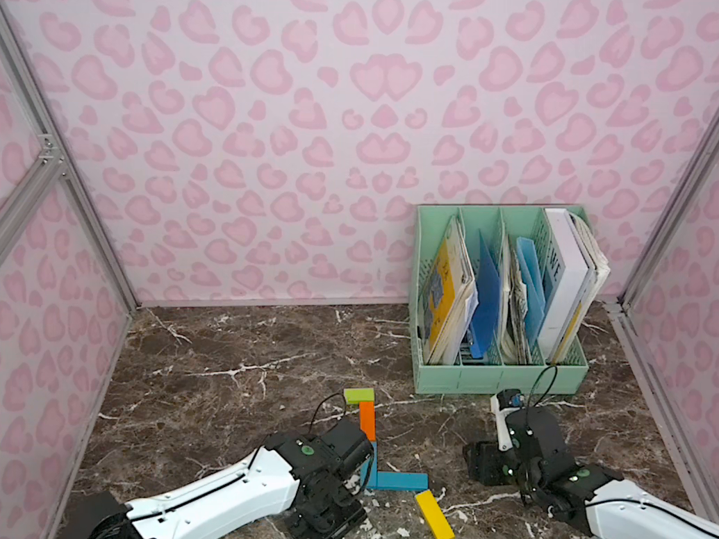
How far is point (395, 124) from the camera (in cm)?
95.4
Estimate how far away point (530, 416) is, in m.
0.697
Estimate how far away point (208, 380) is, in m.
1.097
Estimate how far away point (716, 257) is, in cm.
98.6
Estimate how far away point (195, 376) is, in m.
1.107
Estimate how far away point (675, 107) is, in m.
0.927
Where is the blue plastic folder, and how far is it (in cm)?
(483, 342), 114.4 cm
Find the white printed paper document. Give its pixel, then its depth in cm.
(448, 317), 97.8 cm
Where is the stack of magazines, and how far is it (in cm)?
(513, 342), 102.8 cm
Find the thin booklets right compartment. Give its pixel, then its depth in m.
(579, 319), 0.992 m
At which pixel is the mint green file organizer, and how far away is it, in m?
(500, 300), 0.958 m
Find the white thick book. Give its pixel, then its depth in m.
(573, 299), 0.967 m
